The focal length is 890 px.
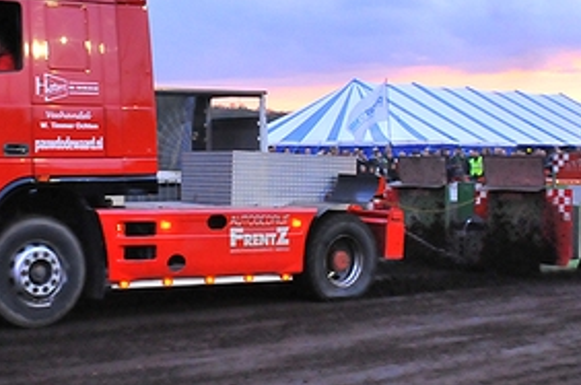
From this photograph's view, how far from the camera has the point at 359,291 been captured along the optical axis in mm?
10023

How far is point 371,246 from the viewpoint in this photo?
10061mm

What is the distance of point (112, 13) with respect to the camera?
25.8 ft

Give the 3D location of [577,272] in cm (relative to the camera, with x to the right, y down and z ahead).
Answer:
(375, 104, 1275)

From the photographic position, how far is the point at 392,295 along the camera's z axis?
10.4 meters

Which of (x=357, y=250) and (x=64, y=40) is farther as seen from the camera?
(x=357, y=250)

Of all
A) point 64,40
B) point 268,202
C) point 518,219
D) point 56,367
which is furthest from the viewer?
point 518,219

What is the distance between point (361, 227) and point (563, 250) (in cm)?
377

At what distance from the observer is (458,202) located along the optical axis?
13.3m

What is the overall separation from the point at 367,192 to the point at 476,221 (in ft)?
11.5

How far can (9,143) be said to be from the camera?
723 centimetres

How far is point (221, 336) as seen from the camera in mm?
7785

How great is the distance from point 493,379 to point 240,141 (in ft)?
15.2

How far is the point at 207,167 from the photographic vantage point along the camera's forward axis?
30.0 ft

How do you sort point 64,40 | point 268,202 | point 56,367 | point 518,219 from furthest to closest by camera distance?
point 518,219 > point 268,202 > point 64,40 > point 56,367

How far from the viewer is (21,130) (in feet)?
24.0

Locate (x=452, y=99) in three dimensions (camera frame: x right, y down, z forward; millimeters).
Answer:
(4934, -2912, 28794)

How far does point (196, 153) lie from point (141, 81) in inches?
58.4

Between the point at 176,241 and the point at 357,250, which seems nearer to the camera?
the point at 176,241

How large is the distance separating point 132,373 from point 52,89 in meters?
2.62

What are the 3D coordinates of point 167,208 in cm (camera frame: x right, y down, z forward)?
(-116, 16, 841)

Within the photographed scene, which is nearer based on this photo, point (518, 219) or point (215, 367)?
point (215, 367)

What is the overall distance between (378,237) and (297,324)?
2.14 meters
